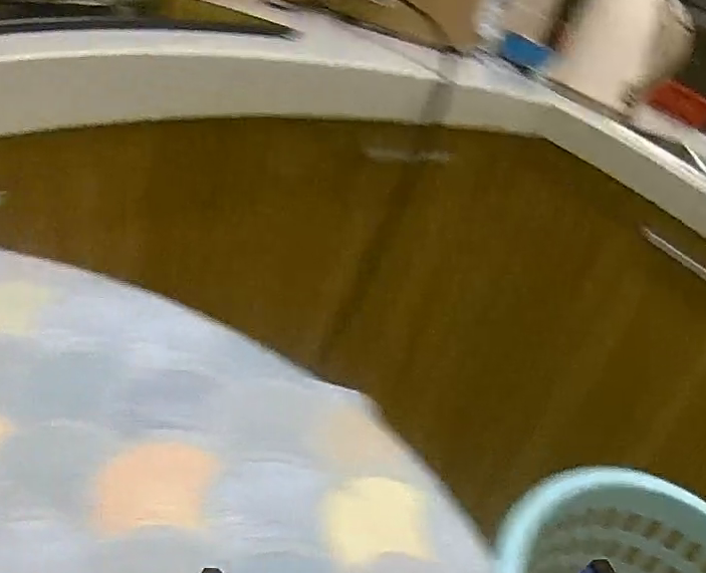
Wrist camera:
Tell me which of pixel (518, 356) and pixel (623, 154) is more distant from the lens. pixel (518, 356)
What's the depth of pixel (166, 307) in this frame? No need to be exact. approx. 0.32 m
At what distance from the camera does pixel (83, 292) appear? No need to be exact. approx. 0.30 m
